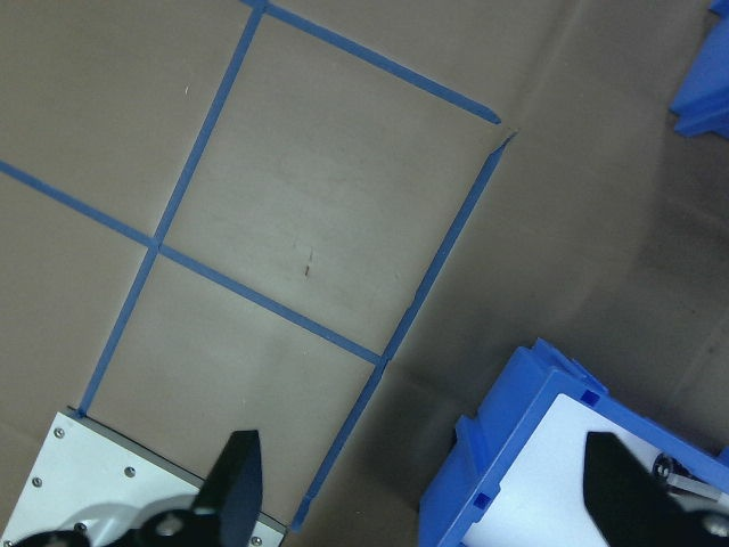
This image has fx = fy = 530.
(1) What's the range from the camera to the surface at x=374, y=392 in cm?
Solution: 48.5
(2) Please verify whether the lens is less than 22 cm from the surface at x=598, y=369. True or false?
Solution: False
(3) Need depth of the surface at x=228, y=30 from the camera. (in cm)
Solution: 46.3
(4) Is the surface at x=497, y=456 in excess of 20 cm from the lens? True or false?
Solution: True
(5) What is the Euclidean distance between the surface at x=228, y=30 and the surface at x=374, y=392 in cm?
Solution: 34.9
